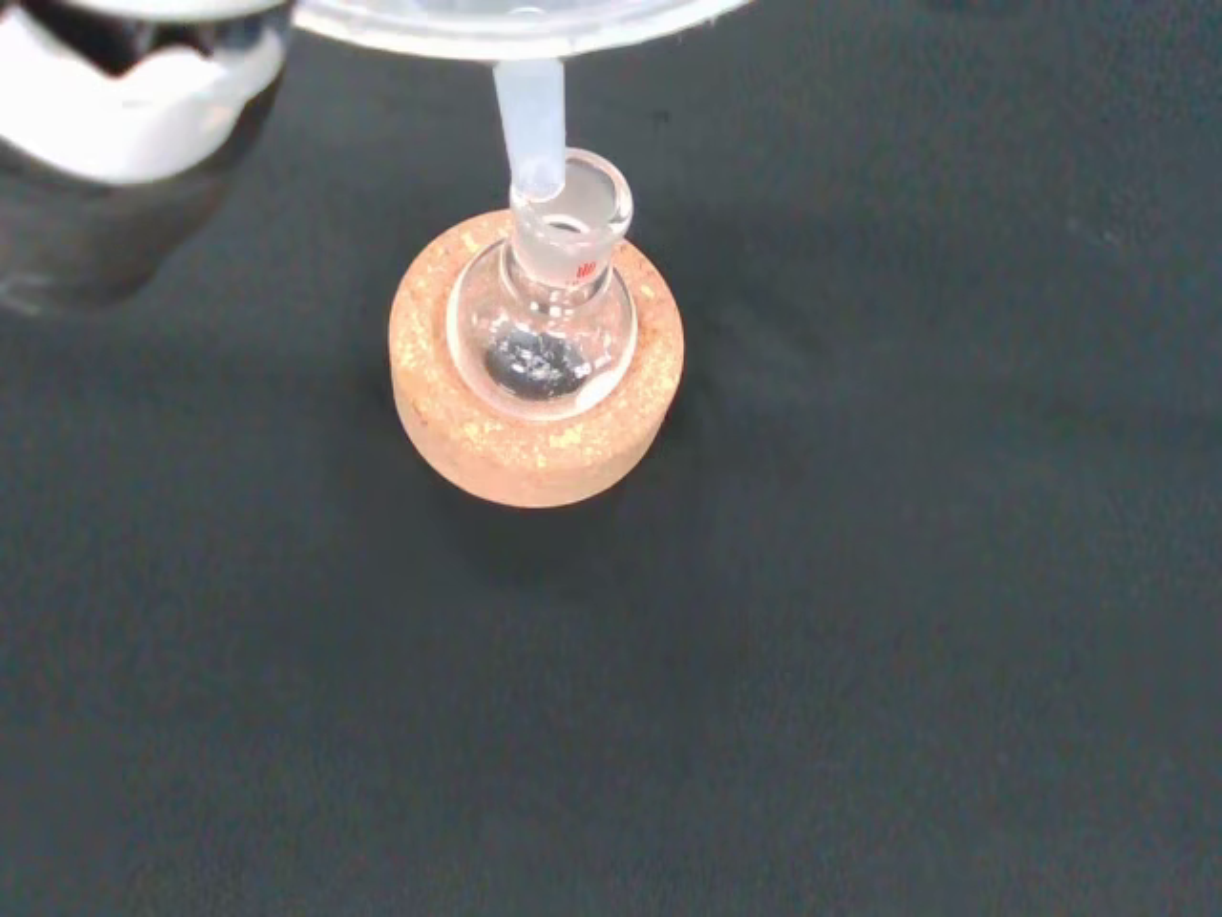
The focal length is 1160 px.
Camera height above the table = 30.6 centimeters.
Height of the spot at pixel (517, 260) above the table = 7.0 centimeters.
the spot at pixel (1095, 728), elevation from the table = 0.0 centimeters.
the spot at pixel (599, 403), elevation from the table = 2.9 centimeters.
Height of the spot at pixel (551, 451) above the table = 2.6 centimeters.
